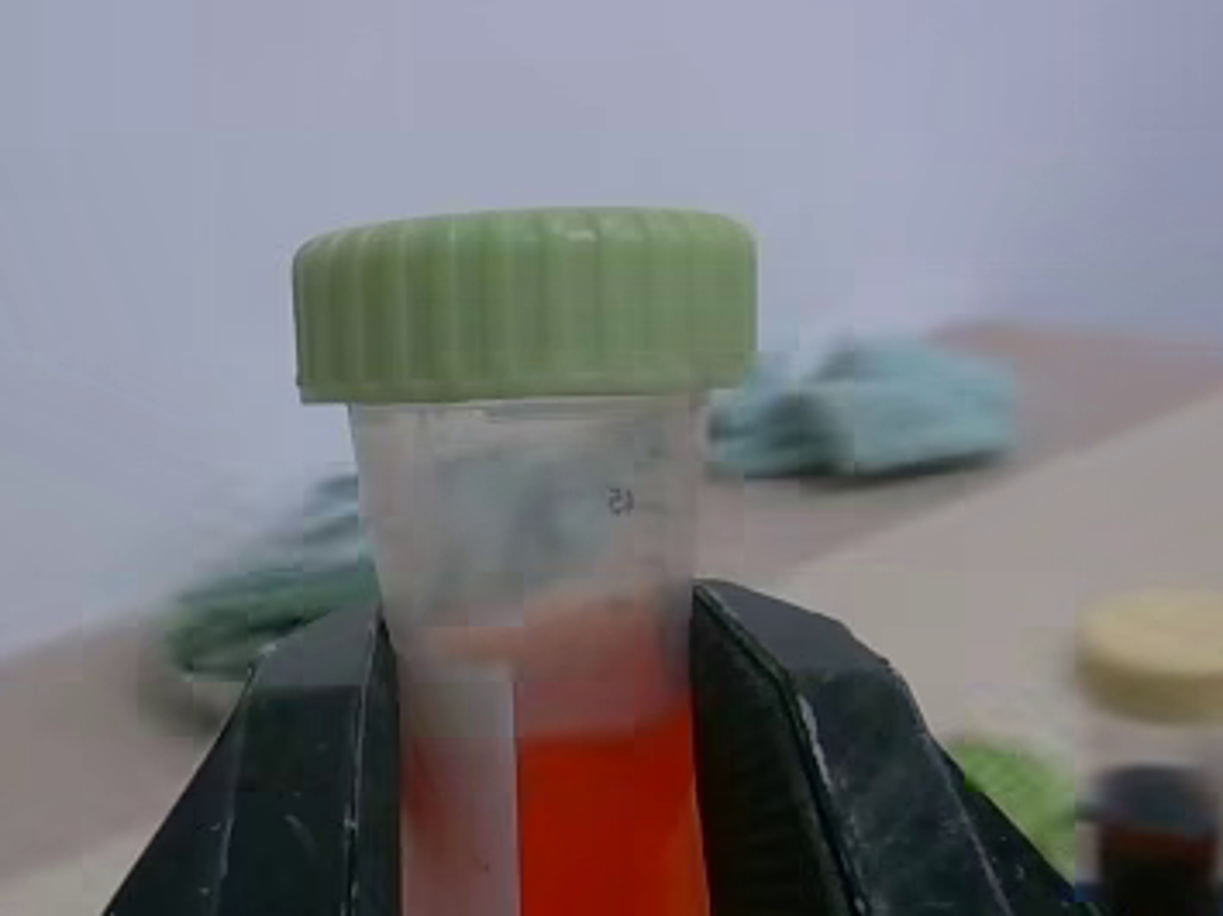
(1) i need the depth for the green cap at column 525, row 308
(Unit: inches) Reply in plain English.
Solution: The range from the camera to the green cap at column 525, row 308 is 3.3 in.
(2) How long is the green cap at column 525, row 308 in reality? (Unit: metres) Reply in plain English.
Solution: The physical length of the green cap at column 525, row 308 comes to roughly 0.032 m.
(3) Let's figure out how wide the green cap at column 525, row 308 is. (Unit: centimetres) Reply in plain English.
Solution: To fit around the green cap at column 525, row 308, the fingers should spread 1.1 cm.
